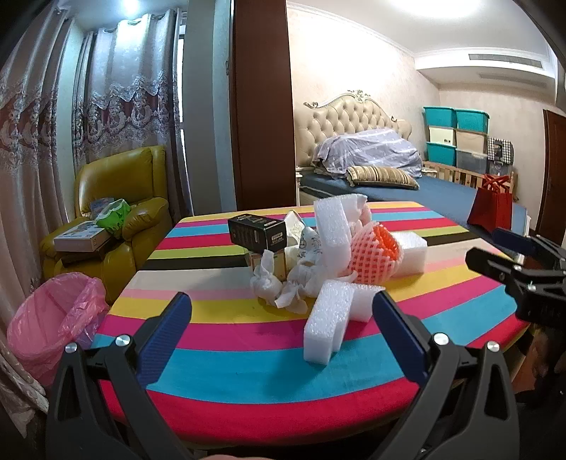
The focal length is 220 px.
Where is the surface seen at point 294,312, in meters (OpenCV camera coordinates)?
(0.013, 0.097, 0.253)

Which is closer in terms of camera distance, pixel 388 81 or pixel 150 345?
pixel 150 345

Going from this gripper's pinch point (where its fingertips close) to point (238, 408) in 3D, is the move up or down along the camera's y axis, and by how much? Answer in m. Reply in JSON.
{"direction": "down", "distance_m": 0.117}

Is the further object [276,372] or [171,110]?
[171,110]

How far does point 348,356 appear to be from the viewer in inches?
7.42

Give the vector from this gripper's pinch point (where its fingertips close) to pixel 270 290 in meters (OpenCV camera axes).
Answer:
(-0.015, 0.034, 0.125)

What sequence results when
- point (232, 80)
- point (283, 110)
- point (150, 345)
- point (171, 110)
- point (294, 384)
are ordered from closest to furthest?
point (150, 345)
point (294, 384)
point (232, 80)
point (283, 110)
point (171, 110)

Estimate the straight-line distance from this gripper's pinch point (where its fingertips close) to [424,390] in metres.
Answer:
0.100

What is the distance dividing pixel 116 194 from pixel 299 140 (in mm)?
1719

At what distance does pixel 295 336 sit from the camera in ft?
0.718

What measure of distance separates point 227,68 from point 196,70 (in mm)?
803

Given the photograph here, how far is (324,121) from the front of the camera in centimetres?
203.8

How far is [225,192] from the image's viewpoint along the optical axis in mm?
1669

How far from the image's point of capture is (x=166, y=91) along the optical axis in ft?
4.398

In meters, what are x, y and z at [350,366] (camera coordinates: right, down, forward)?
(0.066, 0.131, 0.176)

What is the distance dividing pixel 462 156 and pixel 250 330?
3.537m

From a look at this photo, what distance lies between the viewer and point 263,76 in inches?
29.35

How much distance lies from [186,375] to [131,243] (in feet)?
3.333

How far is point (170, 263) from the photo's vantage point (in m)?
0.373

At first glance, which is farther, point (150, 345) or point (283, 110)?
point (283, 110)

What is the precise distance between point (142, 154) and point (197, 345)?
64.23 inches

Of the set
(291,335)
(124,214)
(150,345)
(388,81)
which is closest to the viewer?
(150,345)

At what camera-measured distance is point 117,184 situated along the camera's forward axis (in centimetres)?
122.3

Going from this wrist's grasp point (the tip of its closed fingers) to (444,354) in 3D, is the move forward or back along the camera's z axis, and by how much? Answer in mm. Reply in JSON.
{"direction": "back", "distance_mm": 77}

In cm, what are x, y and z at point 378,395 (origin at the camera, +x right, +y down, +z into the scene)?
(8.6, 14.6, 14.1)

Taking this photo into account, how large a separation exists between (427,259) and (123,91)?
7.413ft

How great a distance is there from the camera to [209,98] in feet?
4.479
